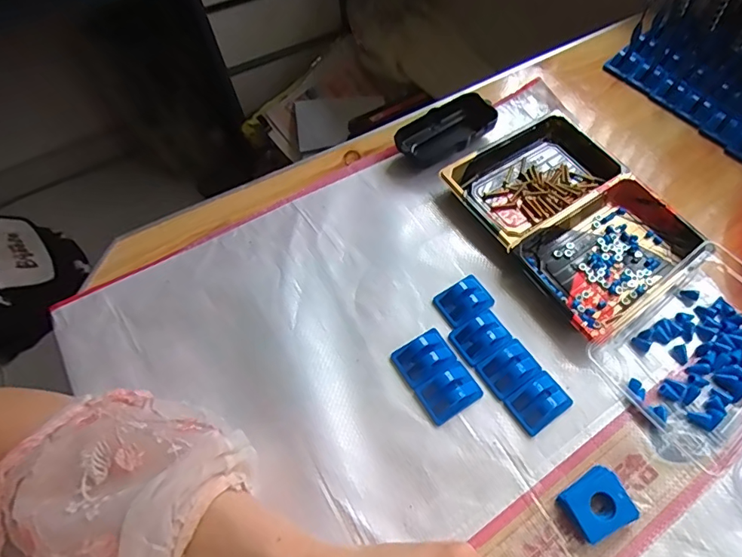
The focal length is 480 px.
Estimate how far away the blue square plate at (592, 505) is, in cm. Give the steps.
Edges: (579, 477), (620, 529)
Actual span ≈ 4.6 cm
Apparent span = √((620 − 579)² + (529 − 477)²) = 66 px
Depth = focal length × actual span ÷ apparent span = 480 × 4.6 ÷ 66 = 33.5 cm
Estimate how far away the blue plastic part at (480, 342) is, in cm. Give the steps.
Edges: (458, 352), (500, 322)
Actual span ≈ 4.2 cm
Apparent span = √((500 − 458)² + (352 − 322)²) = 52 px
Depth = focal length × actual span ÷ apparent span = 480 × 4.2 ÷ 52 = 38.8 cm
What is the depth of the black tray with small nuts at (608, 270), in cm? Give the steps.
Edges: (551, 296), (661, 199)
Actual span ≈ 13.2 cm
Apparent span = √((661 − 551)² + (296 − 199)²) = 147 px
Depth = focal length × actual span ÷ apparent span = 480 × 13.2 ÷ 147 = 43.1 cm
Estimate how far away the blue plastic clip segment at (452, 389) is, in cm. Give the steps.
Edges: (425, 409), (471, 375)
Actual span ≈ 4.4 cm
Apparent span = √((471 − 425)² + (409 − 375)²) = 57 px
Depth = focal length × actual span ÷ apparent span = 480 × 4.4 ÷ 57 = 37.1 cm
